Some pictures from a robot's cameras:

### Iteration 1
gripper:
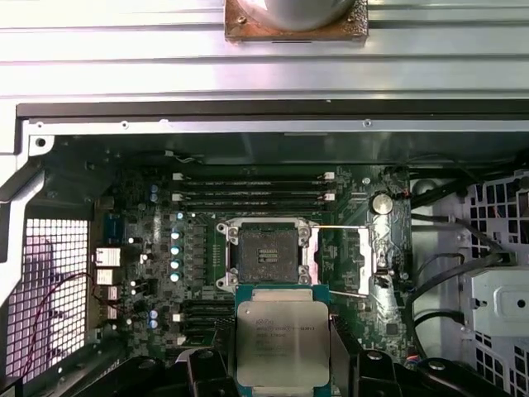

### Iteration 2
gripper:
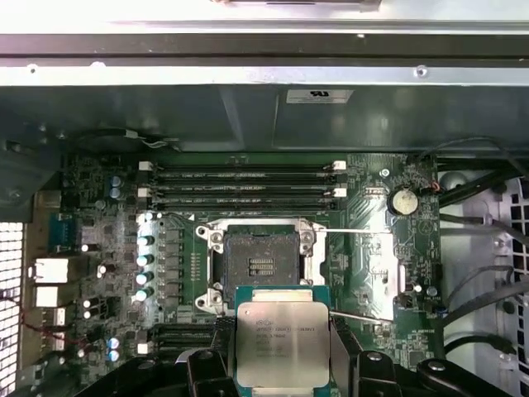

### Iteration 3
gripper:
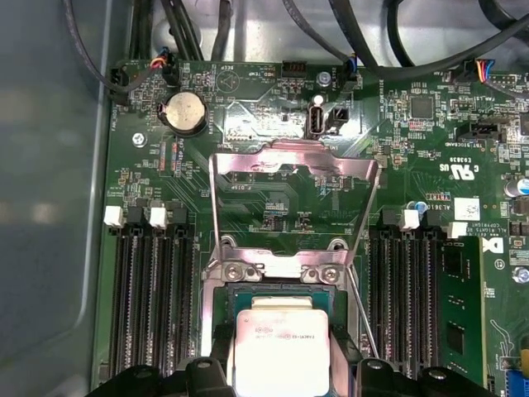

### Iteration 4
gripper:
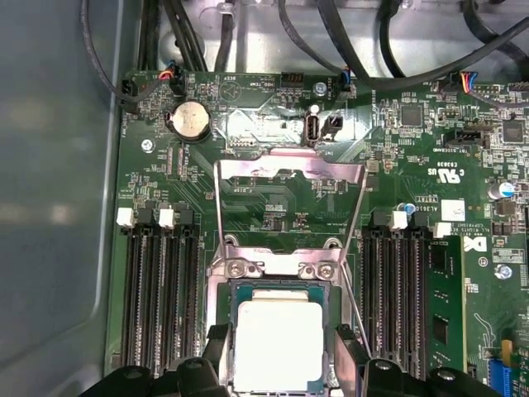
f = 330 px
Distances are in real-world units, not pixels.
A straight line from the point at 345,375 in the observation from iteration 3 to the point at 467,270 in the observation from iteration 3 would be 6.9 centimeters long.
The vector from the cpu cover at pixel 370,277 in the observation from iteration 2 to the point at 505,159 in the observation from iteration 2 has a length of 15.6 centimeters.
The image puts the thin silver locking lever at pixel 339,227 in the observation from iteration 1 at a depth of 32.7 centimeters.
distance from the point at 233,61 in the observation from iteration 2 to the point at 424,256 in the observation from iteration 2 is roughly 22.1 centimeters
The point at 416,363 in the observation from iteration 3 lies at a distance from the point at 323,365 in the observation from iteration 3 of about 4.7 centimeters.
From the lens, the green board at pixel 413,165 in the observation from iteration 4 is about 18.1 centimeters away.
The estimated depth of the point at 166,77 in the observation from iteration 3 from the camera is 16.3 centimeters.
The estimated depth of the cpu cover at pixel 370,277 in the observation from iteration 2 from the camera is 25.8 centimeters.
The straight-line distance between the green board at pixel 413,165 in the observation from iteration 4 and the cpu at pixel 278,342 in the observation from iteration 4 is 11.9 centimeters.
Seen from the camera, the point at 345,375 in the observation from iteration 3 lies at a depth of 11.9 centimeters.
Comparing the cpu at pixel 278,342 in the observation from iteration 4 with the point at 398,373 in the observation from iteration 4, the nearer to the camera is the point at 398,373 in the observation from iteration 4.
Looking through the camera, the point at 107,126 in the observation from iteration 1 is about 18.6 centimeters away.
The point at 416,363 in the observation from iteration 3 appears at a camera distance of 15.5 centimeters.
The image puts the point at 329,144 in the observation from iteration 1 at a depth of 25.6 centimeters.
